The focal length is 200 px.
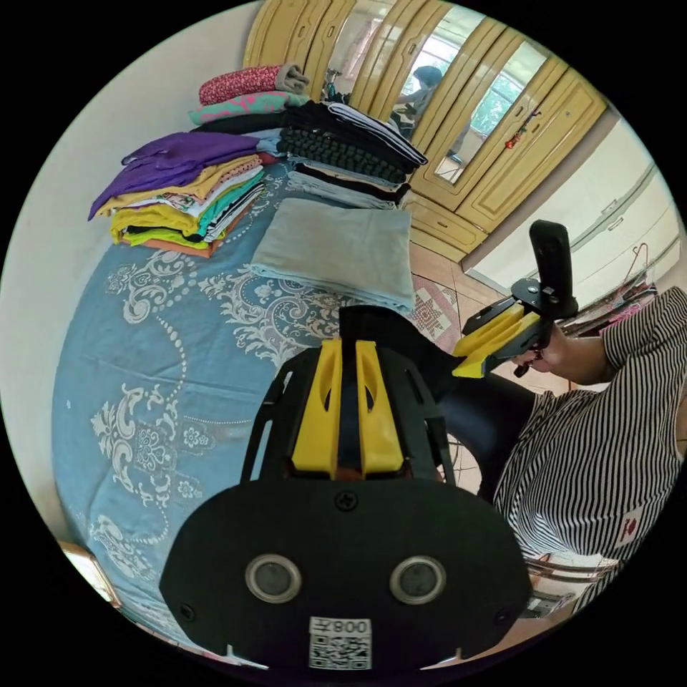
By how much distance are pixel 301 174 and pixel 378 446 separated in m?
0.84

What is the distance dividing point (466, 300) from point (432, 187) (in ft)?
3.14

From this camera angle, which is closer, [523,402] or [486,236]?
[523,402]

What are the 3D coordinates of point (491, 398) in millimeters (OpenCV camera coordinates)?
(334, 110, 386)

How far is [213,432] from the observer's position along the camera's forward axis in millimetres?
330

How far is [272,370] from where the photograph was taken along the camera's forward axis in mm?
399

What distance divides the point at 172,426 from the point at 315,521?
0.46 m

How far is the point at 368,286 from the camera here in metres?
0.45

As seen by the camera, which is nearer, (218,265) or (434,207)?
(218,265)

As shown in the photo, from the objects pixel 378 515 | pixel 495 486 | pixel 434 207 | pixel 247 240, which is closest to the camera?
pixel 378 515

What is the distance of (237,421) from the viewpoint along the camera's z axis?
0.35 metres

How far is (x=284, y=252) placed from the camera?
424 millimetres

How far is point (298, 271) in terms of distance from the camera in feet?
1.36

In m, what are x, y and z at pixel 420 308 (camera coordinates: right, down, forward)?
(0.512, -0.292, 1.322)

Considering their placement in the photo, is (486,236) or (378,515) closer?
(378,515)

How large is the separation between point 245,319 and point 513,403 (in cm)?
65.4

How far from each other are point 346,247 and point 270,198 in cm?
36.0

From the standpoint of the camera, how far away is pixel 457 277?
5.184 ft

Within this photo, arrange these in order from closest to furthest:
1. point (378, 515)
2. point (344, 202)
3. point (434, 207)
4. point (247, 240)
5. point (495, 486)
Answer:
point (378, 515) < point (495, 486) < point (247, 240) < point (344, 202) < point (434, 207)

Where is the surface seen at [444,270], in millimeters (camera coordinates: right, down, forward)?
(852, -693, 1546)

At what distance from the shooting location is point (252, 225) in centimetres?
49.2

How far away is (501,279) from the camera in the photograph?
1.55 meters

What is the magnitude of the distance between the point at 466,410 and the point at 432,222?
4.864 feet
